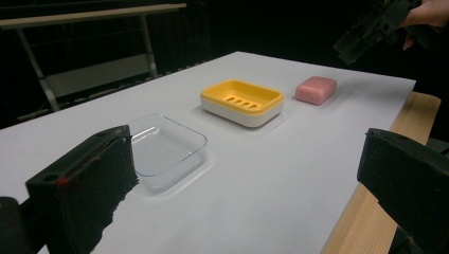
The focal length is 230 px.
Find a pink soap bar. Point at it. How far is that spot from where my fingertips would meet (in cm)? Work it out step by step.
Where the fingertips would meet: at (244, 142), depth ~ 11.4 cm
Pink soap bar: at (317, 89), depth ~ 41.6 cm
Ahead = object depth - fingertip depth = 41.6 - 11.4 = 30.2 cm
Right of the fingertips ~ 15.8 cm
Down from the fingertips ~ -7.6 cm
Straight-line distance = sqrt(ahead**2 + right**2 + down**2) = sqrt(30.2**2 + 15.8**2 + (-7.6)**2) = 34.9 cm
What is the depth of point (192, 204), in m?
0.244
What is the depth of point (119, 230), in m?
0.221
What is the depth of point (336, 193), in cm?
24.7
